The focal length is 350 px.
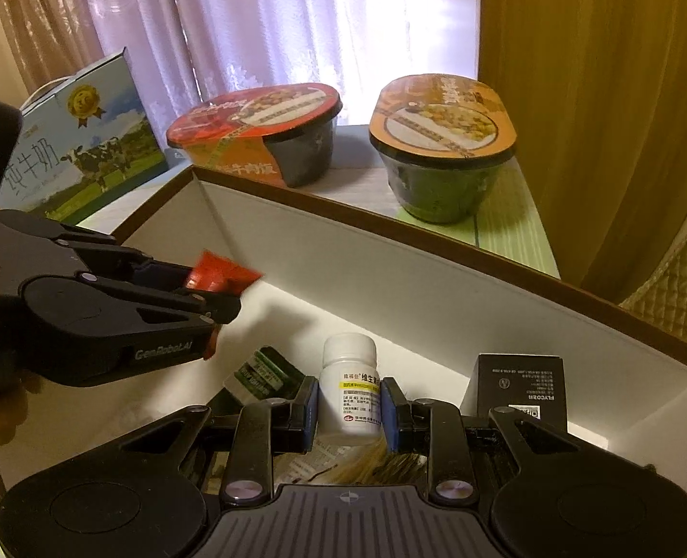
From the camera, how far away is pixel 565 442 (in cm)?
6.3

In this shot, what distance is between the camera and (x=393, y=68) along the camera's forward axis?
1076 millimetres

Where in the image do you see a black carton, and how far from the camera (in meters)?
(523,390), 0.142 meters

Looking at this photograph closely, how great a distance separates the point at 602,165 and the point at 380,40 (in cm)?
86.4

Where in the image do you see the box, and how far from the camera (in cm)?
[398,275], 19.3 cm

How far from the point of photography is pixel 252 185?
8.41 inches

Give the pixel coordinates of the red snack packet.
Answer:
(220, 275)

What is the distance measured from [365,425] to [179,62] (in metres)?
1.456

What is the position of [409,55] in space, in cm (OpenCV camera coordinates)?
(21.7, -74.8, 102.2)

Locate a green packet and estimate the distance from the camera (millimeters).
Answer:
[263,376], 221 millimeters

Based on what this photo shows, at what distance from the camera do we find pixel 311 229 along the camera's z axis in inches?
8.25

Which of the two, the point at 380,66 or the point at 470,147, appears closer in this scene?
the point at 470,147

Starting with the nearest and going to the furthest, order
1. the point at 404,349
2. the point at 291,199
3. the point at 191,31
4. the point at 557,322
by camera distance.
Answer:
the point at 557,322, the point at 291,199, the point at 404,349, the point at 191,31

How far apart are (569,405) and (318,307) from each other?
0.197 meters

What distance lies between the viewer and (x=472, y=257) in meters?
0.153

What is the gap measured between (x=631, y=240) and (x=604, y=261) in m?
0.081

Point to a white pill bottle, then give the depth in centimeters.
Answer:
[350, 390], 12.2 centimeters

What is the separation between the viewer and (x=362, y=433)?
114 millimetres

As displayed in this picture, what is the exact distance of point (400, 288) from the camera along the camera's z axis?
20.1 cm

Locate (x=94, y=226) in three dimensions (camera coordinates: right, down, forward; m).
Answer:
(-0.365, -0.083, 0.435)

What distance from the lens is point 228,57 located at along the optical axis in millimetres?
1112

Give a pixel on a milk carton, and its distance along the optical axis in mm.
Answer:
(81, 145), 373 mm

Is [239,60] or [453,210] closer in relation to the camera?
[453,210]
